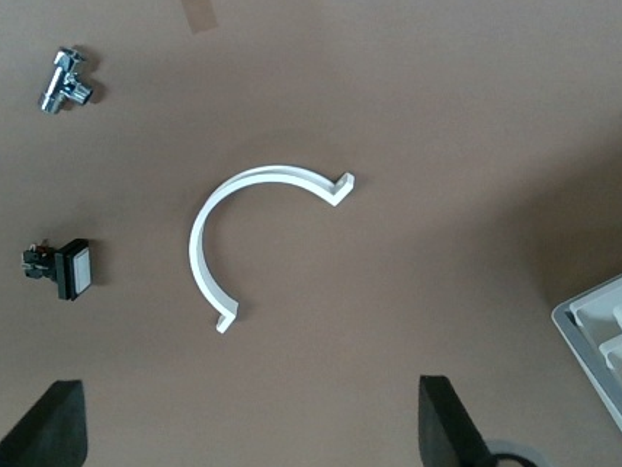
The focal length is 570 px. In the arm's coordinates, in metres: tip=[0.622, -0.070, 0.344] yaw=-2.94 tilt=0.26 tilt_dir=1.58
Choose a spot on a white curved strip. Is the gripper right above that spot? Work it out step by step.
White curved strip: at (297, 176)
Spot straight below the gripper: (298, 113)
Error right in the image ≈ -0.001 m
Error up in the image ≈ -0.054 m
Image right, in the arm's axes = (cos(yaw), sin(yaw)) = (cos(-2.94), sin(-2.94)) = (-0.980, -0.200)
Image up, in the arm's axes = (-sin(yaw), cos(yaw)) = (0.200, -0.980)
Move = error right × image right + error up × image up = -0.001 × (-0.980, -0.200) + (-0.054) × (0.200, -0.980) = (-0.010, 0.053) m
Goal = tip + move = (0.622, -0.070) + (-0.010, 0.053) = (0.612, -0.017) m
Length of the move = √((-0.010)² + 0.053²) = 0.054 m
Lined up (within 0.02 m)? 0.054 ≥ 0.02, so no
